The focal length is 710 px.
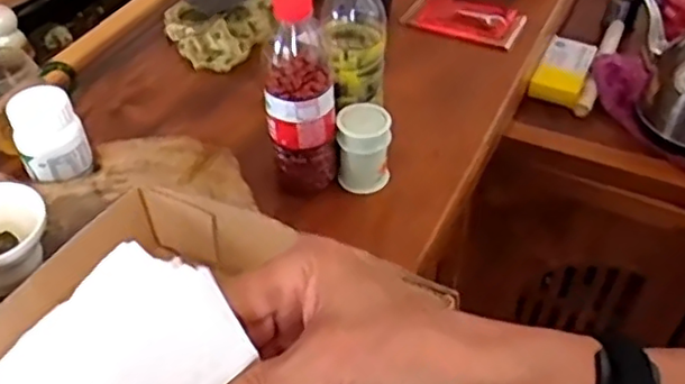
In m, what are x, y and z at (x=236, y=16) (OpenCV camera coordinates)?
(-0.137, -0.227, 0.919)

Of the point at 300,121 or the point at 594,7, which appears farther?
the point at 594,7

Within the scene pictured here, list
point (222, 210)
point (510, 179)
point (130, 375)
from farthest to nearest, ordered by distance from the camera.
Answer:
point (510, 179)
point (222, 210)
point (130, 375)

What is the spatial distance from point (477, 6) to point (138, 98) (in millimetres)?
455

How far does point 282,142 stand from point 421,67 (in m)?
0.268

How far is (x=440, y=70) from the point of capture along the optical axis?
858mm

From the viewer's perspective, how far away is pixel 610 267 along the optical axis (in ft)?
3.082

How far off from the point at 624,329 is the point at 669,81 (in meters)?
0.395

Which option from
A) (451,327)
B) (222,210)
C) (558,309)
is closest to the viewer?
(451,327)

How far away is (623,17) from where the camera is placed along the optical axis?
40.96 inches

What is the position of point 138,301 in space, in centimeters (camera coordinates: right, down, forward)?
(-7.7, 4.2, 27.1)

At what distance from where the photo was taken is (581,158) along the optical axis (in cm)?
86.2

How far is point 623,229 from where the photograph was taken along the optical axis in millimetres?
873

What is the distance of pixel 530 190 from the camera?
90.0 centimetres

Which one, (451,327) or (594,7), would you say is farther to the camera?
(594,7)

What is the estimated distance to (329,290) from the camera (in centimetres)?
32.4

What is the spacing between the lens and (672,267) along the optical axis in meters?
0.885

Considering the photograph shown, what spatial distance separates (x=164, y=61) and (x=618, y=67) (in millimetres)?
586

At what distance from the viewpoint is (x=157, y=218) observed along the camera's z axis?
0.578 m

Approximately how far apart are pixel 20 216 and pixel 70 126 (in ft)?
0.400

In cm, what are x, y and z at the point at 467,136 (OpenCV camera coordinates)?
(13.6, -6.1, 77.5)

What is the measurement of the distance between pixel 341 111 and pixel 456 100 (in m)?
0.186
